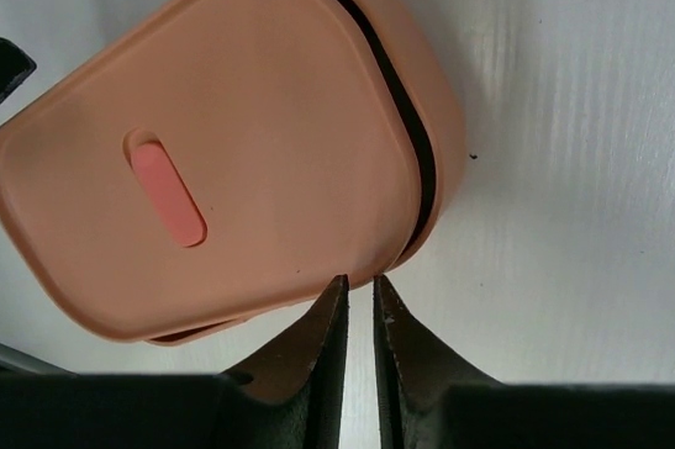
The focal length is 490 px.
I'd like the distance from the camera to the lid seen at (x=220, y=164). 15.9 centimetres
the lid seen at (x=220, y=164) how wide 10.3 centimetres
